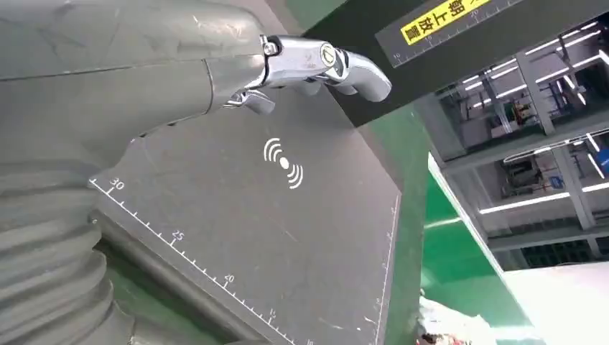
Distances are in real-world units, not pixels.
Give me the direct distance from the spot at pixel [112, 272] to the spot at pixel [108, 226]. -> Roughly 1.1 inches
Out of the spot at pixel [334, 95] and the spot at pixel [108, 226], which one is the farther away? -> The spot at pixel [334, 95]
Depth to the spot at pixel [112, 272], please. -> Roughly 6.8 inches
